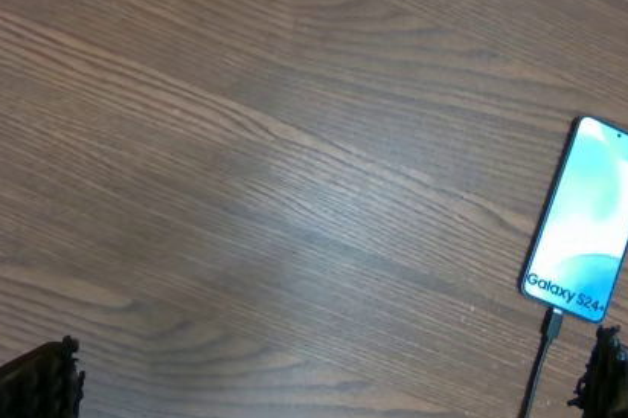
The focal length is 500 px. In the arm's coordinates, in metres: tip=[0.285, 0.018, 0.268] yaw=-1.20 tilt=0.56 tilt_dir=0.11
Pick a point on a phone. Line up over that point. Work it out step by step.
Phone: pixel (569, 278)
Spot straight below the gripper: (257, 273)
Gap right in the picture ~ 0.246 m
Gap up in the picture ~ -0.004 m
Picture right, in the arm's axes = (cos(yaw), sin(yaw)) = (cos(-1.20), sin(-1.20)) = (0.362, -0.932)
Picture up, in the arm's axes = (-sin(yaw), cos(yaw)) = (0.932, 0.362)
Move = gap right * picture right + gap up * picture up = 0.246 * (0.362, -0.932) + (-0.004) * (0.932, 0.362) = (0.085, -0.231) m
New position = tip + move = (0.285, 0.018) + (0.085, -0.231) = (0.370, -0.213) m
Length of the move = sqrt(0.085**2 + (-0.231)**2) = 0.246 m
Lined up already (within 0.02 m)? 0.246 >= 0.02, so no
